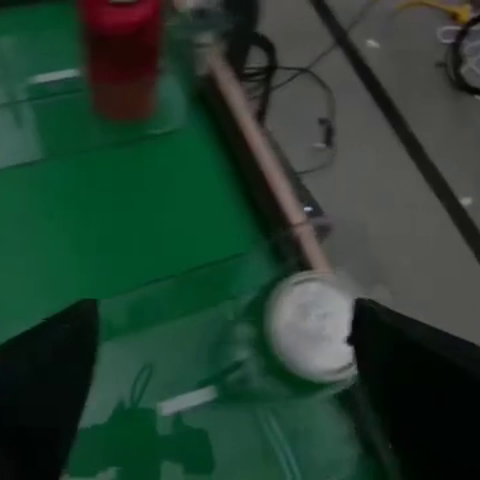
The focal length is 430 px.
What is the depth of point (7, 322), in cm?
31.8
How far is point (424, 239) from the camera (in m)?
1.26
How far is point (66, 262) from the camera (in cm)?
34.0
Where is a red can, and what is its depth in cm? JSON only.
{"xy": [120, 22], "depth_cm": 28.9}
